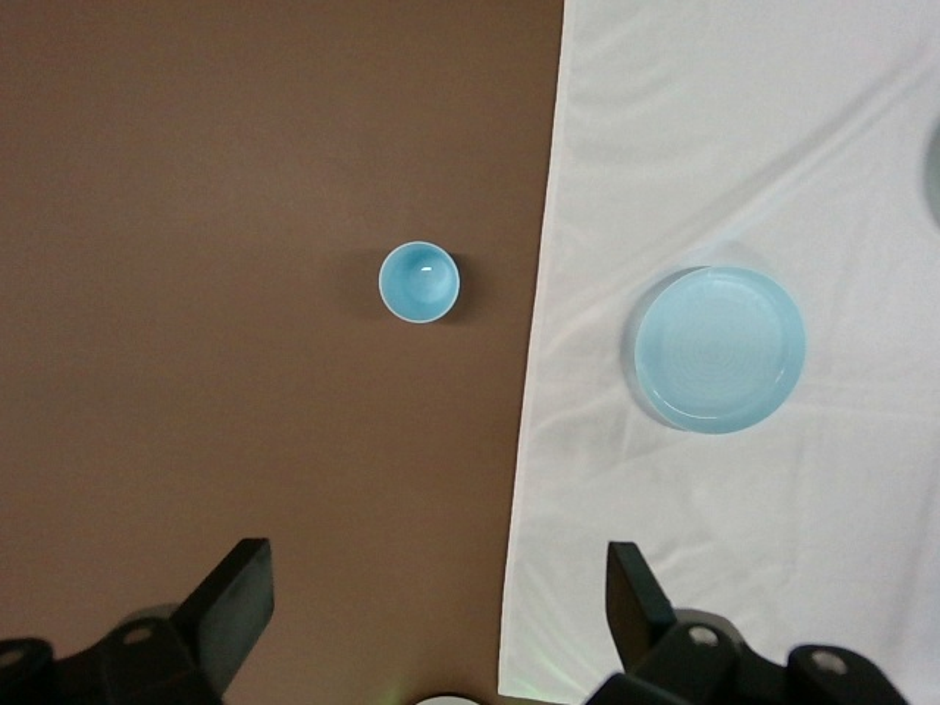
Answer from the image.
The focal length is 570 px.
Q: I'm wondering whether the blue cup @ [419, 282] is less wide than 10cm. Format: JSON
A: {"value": true}
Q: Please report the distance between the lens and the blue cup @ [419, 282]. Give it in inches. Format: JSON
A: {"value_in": 24.2}
